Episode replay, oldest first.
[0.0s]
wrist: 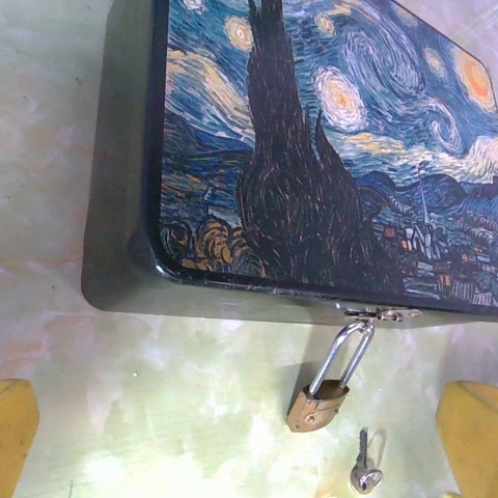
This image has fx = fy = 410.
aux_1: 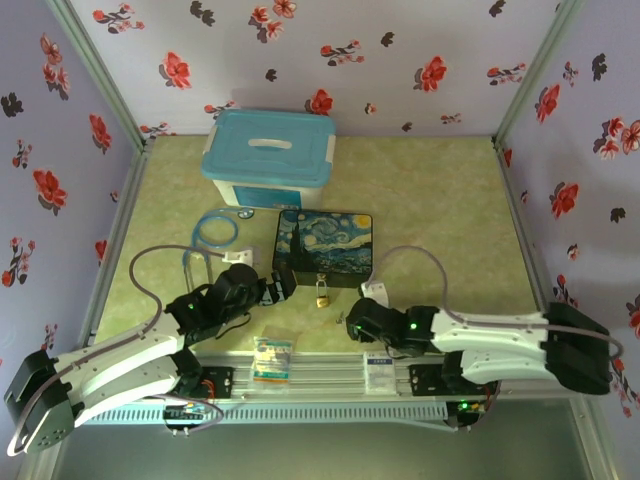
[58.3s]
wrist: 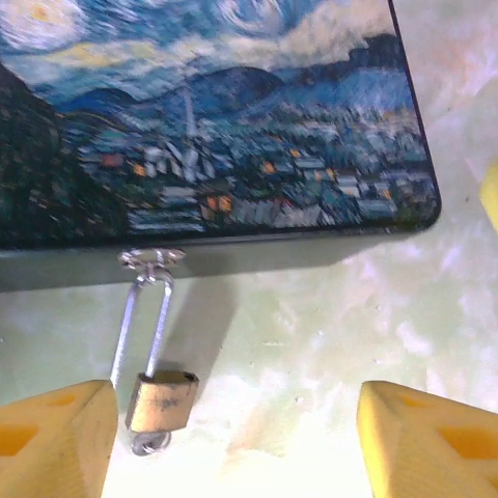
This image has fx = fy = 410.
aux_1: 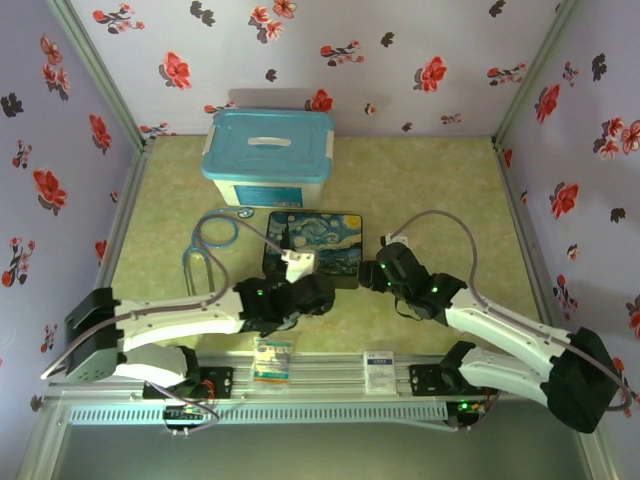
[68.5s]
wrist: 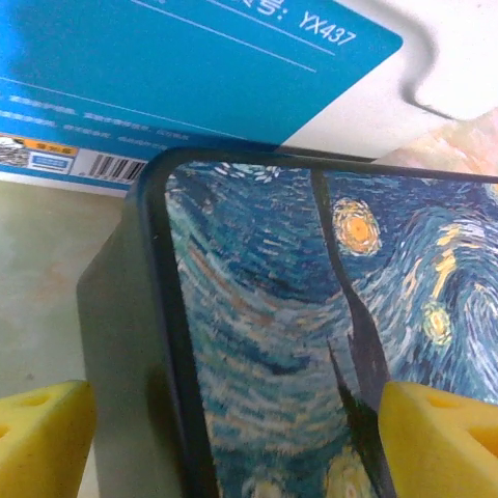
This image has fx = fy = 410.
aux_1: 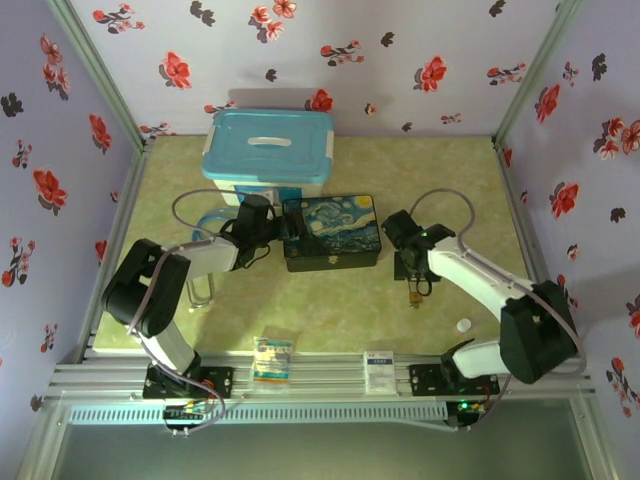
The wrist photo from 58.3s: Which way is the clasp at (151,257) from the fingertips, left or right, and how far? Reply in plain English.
0.031 m left to line up with the clasp at (151,257).

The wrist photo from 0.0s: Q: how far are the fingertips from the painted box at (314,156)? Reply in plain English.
About 0.099 m.

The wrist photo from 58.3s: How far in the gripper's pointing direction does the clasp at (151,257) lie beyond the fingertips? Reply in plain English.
Roughly 0.057 m ahead of the tips.

